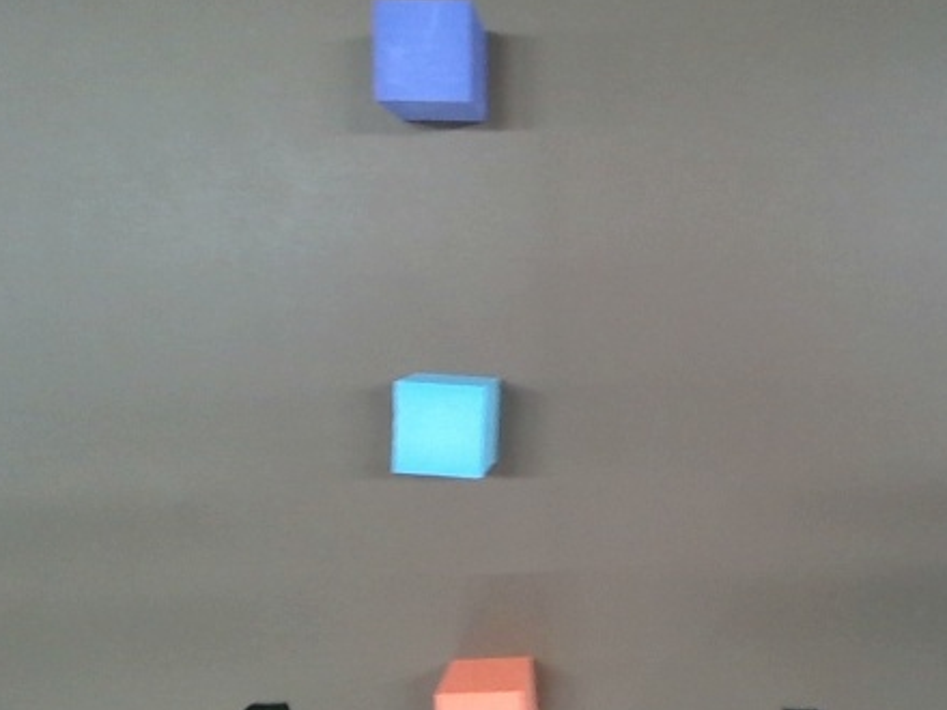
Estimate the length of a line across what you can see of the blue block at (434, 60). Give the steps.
Physical size: about 6.7 cm
Endpoints: (375, 60), (485, 60)
Apparent size = 485 - 375 = 110 px
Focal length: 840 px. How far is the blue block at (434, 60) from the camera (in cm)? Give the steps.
Depth = focal length * physical size / apparent size = 840 * 6.7 / 110 = 51.2 cm
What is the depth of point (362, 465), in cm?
61.0
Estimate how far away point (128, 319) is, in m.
0.59
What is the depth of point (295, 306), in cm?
59.2
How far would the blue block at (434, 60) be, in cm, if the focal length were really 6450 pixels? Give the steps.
Depth = focal length * physical size / apparent size = 6450 * 6.7 / 110 = 392.9 cm
